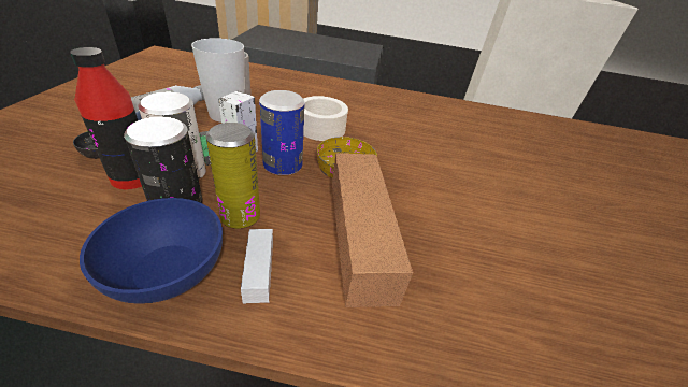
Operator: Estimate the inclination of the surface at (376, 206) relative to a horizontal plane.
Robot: ~0°
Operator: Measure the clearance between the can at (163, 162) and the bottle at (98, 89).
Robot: ~41 mm
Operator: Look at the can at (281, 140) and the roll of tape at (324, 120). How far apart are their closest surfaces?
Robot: ~74 mm
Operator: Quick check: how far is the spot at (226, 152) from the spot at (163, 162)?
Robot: ~82 mm
